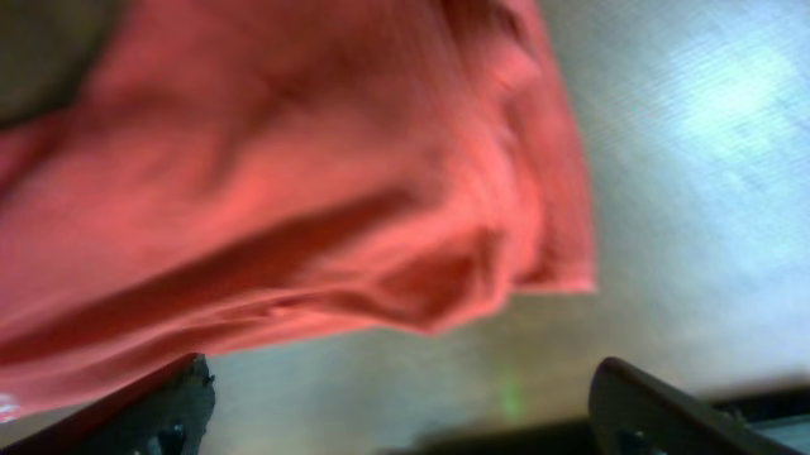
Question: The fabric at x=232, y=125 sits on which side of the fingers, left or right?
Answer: left

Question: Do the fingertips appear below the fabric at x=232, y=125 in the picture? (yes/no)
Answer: yes

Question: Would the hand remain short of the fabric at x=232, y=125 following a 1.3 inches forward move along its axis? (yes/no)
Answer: yes

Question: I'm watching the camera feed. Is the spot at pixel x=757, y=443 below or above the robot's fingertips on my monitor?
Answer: below

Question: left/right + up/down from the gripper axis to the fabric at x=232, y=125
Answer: left: 2.5 inches, up: 1.7 inches

